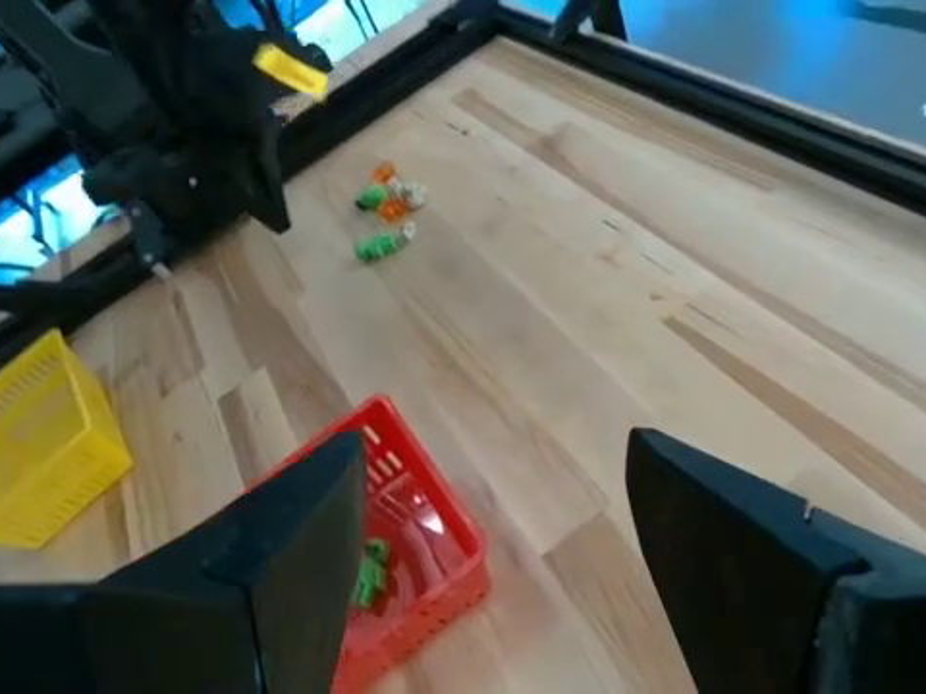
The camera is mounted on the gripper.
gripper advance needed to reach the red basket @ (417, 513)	7.4 in
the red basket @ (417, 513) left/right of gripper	left
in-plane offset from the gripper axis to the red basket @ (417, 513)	left 1.1 in; down 5.8 in
